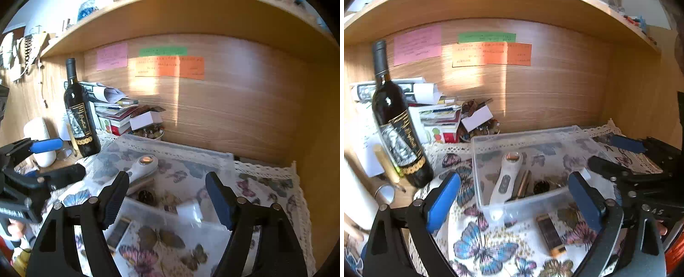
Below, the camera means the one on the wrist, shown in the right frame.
depth at the metal tube @ (525, 186) - 25 cm
depth at the surface at (411, 200) - 21 cm
depth at the dark wine bottle @ (397, 132) - 17 cm
depth at the surface at (470, 101) - 33 cm
depth at the surface at (469, 126) - 31 cm
depth at the surface at (580, 95) - 43 cm
depth reading for the surface at (581, 196) - 8 cm
the surface at (631, 104) depth - 32 cm
